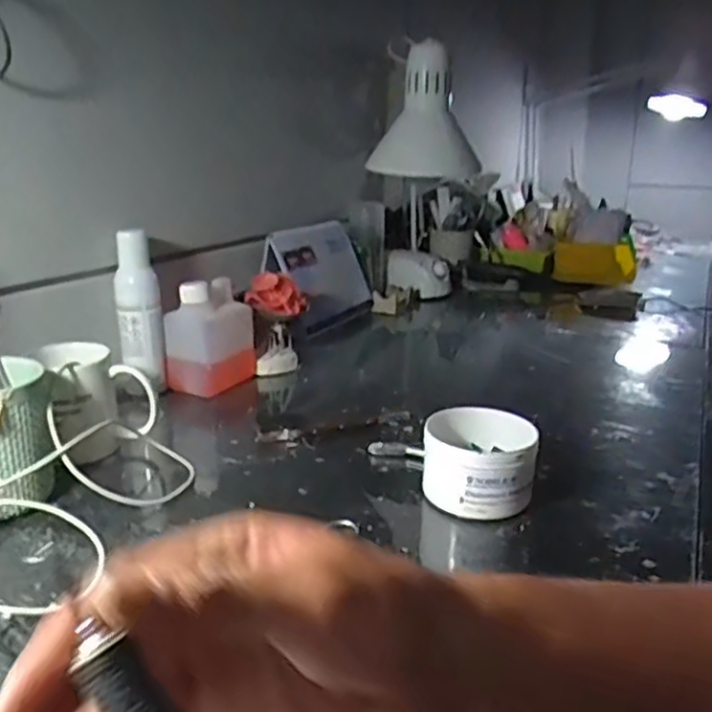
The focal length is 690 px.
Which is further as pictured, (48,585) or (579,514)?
(579,514)

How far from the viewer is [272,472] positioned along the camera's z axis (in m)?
0.626

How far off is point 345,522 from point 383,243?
831 mm

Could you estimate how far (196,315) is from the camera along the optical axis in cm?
78.5

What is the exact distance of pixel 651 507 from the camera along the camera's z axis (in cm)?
56.8

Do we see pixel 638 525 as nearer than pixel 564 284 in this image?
Yes

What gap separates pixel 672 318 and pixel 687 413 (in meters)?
0.427

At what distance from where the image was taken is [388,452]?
2.170ft

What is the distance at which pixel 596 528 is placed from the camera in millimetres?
541

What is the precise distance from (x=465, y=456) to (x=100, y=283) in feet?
1.541

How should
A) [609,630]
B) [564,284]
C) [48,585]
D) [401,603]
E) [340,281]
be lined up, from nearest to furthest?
1. [401,603]
2. [609,630]
3. [48,585]
4. [340,281]
5. [564,284]

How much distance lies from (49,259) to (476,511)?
0.502 meters

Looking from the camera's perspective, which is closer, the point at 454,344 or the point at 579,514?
the point at 579,514

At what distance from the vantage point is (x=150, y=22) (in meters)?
1.411

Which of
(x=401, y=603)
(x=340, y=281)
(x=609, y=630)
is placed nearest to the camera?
(x=401, y=603)

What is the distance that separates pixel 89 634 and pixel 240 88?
1.356 metres

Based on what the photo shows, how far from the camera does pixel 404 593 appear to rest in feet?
0.749

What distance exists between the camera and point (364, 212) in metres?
1.275

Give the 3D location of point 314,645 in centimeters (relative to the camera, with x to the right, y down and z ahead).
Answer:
(-1.3, 8.9, 21.3)

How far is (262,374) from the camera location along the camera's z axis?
0.870m

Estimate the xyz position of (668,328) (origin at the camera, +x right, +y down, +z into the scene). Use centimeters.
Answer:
(48.9, -4.3, 108.7)

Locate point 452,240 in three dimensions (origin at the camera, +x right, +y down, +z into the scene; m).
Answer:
(0.194, -0.233, 1.404)

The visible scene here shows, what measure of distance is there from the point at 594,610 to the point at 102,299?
0.653 metres
